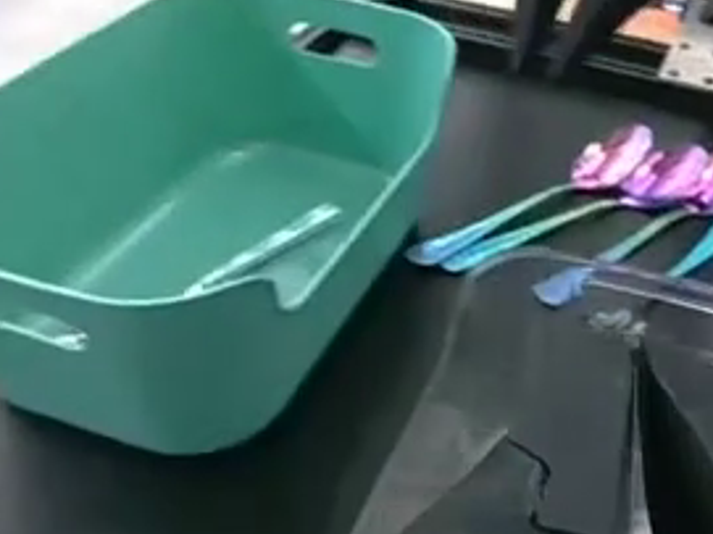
Pixel 367,466 is at a depth of 16.4 inches.
The distance of pixel 643,24 from pixel 367,466 is about 19.9 inches.
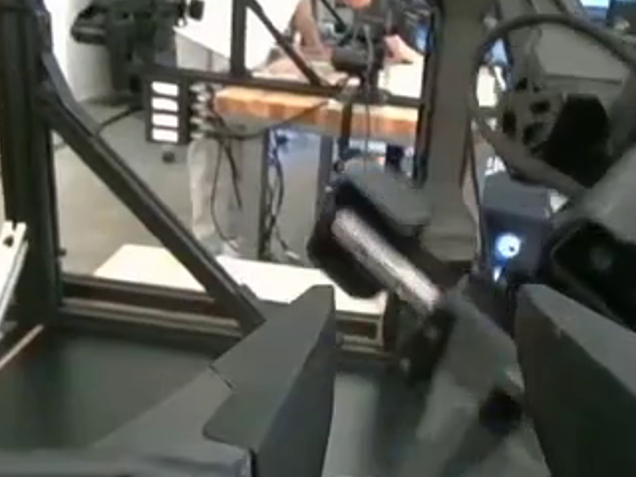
Pixel 305,98 is at a depth of 63.3 inches.
The distance of pixel 173,317 from pixel 30,165 is about 7.5 inches.
